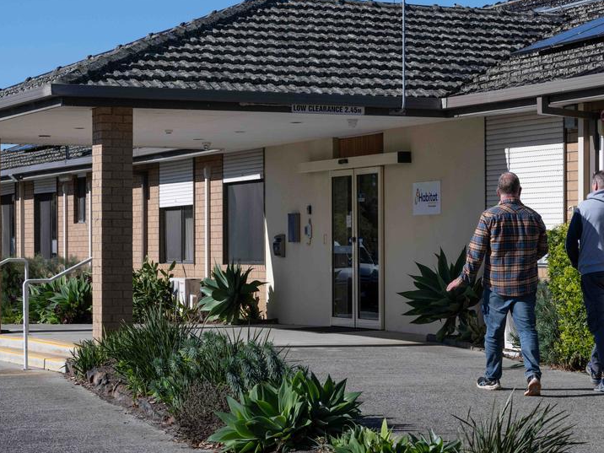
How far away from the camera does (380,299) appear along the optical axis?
56.0 feet

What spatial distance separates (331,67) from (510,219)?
18.7ft

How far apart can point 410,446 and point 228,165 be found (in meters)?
14.7

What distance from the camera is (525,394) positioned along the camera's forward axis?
9.99 meters

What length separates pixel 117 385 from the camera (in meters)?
11.2

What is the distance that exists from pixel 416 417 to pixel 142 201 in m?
16.2

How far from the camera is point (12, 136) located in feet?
56.5

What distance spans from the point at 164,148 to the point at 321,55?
609 centimetres

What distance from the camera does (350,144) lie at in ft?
58.6

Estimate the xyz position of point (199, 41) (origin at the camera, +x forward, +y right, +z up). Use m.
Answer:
(15.18, -1.30, 2.35)

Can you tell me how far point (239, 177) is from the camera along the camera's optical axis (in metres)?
21.0

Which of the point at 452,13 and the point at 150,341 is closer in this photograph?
the point at 150,341

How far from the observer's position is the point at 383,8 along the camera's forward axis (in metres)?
18.4

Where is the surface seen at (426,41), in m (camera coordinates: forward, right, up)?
(17.09, 1.79, 2.66)

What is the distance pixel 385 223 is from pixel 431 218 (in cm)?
102

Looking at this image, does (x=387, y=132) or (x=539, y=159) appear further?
(x=387, y=132)

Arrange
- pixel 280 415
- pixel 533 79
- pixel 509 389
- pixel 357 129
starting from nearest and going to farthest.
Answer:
pixel 280 415 < pixel 509 389 < pixel 533 79 < pixel 357 129

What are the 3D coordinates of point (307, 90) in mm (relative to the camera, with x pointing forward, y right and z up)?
(14298, 67, 1633)

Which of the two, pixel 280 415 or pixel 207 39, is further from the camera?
pixel 207 39

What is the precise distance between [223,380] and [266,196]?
35.2 feet

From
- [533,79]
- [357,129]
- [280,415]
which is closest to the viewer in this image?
[280,415]

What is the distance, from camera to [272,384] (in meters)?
8.96

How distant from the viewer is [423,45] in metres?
16.9
